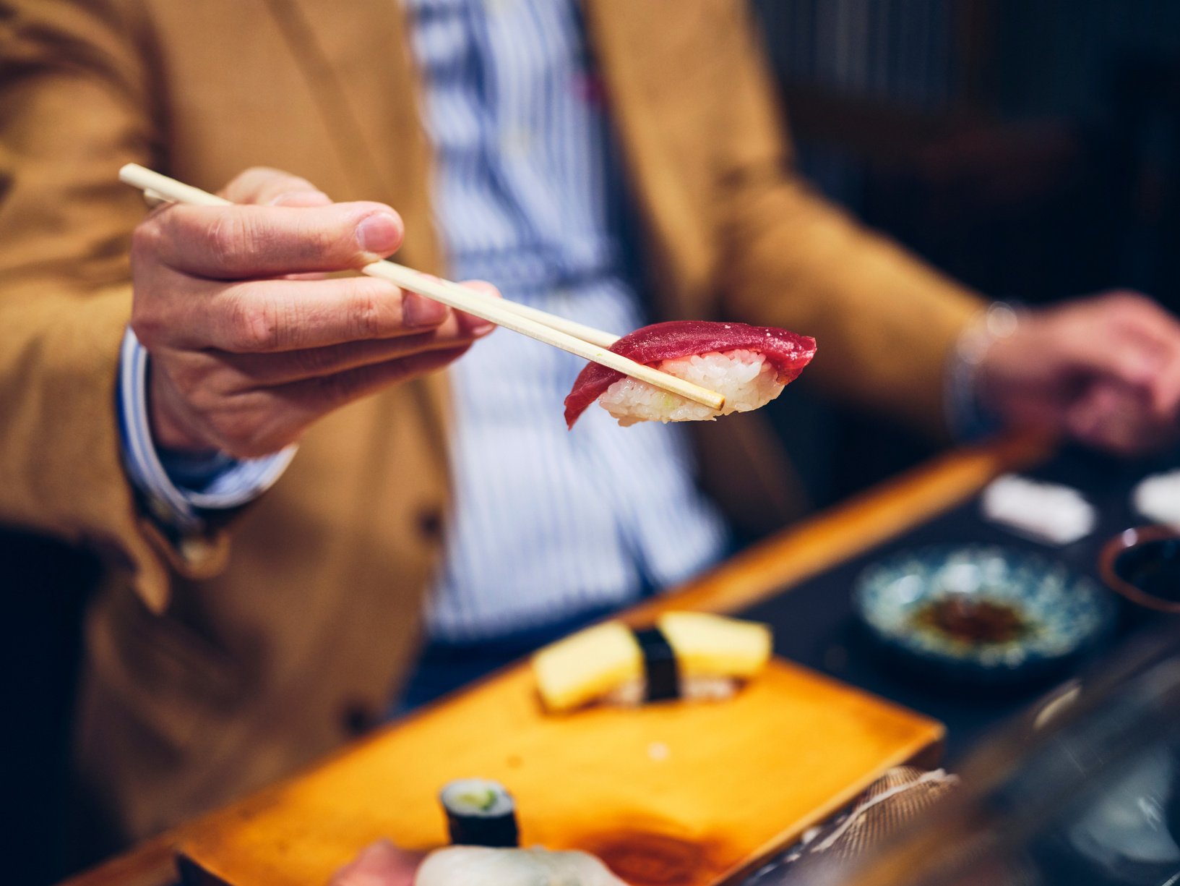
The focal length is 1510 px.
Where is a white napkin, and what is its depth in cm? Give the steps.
Location: (1038, 509)
Edge pixels: (983, 494), (1094, 524)
Size in the image = √((1094 − 983)² + (524 − 494)²) = 115 px
True size ≈ 5.6 cm
Distance = focal length × true size / size in the image = 1510 × 5.6 / 115 = 73.5 cm
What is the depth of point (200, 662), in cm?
72.6
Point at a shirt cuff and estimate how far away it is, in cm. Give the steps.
Location: (183, 471)
Edge pixels: (117, 395), (235, 507)
Size in the image = √((235 − 117)² + (507 − 395)²) = 163 px
True size ≈ 5.8 cm
Distance = focal length × true size / size in the image = 1510 × 5.8 / 163 = 53.7 cm
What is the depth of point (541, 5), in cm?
82.8
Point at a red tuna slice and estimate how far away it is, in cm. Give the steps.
Location: (691, 344)
Edge pixels: (577, 377), (813, 339)
Size in the image = √((813 − 577)² + (377 − 339)²) = 239 px
True size ≈ 7.3 cm
Distance = focal length × true size / size in the image = 1510 × 7.3 / 239 = 46.1 cm
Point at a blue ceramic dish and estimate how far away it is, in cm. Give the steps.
Location: (980, 612)
Edge pixels: (853, 600), (1113, 621)
Size in the image = √((1113 − 853)² + (621 − 600)²) = 261 px
True size ≈ 11.0 cm
Distance = focal length × true size / size in the image = 1510 × 11.0 / 261 = 63.6 cm
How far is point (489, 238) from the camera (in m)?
0.81
